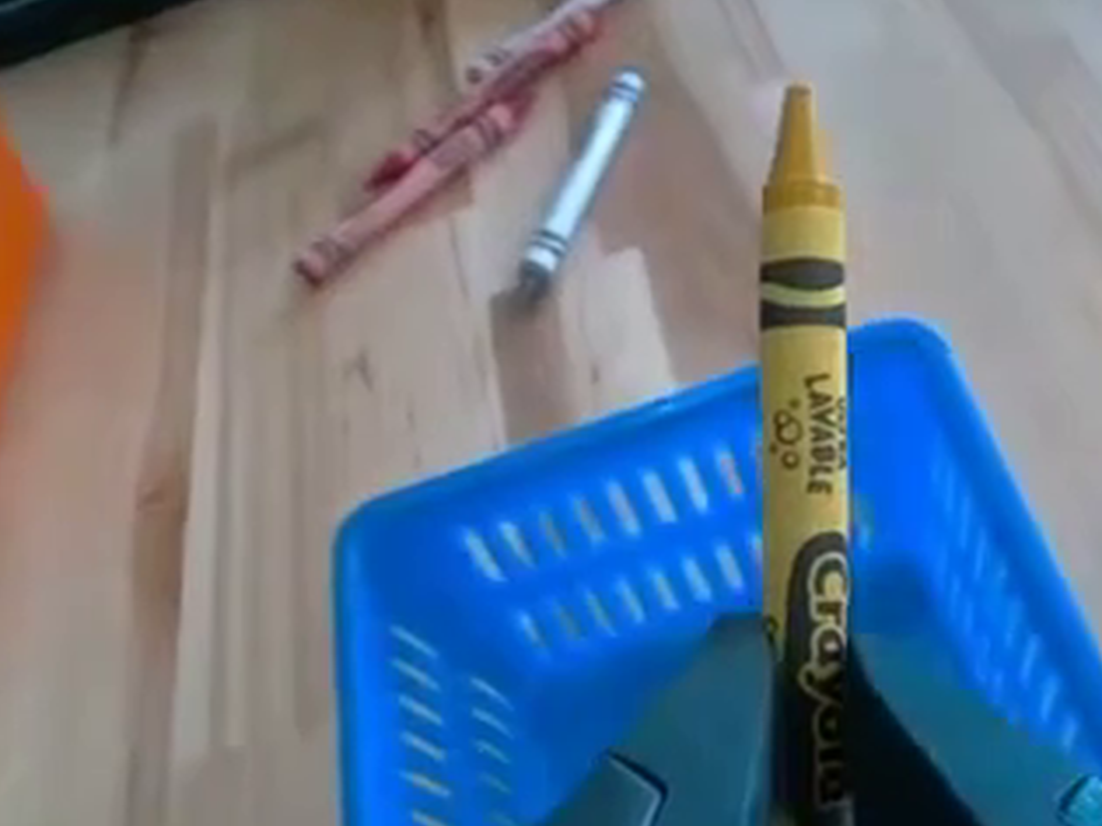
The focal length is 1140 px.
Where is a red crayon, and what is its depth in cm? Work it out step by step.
Location: (491, 127)
Endpoints: (299, 276), (531, 95)
Size in the image = √((531 - 299)² + (276 - 95)²) = 294 px
Actual size ≈ 9.3 cm
Distance from the camera = focal length · actual size / size in the image = 1140 · 9.3 / 294 = 36.1 cm
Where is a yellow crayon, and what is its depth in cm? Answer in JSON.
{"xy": [802, 218], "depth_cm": 10.3}
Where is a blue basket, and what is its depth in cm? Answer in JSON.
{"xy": [540, 572], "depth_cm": 22.4}
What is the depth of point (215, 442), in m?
0.31
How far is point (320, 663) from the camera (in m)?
0.26
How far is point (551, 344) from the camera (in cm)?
30.1
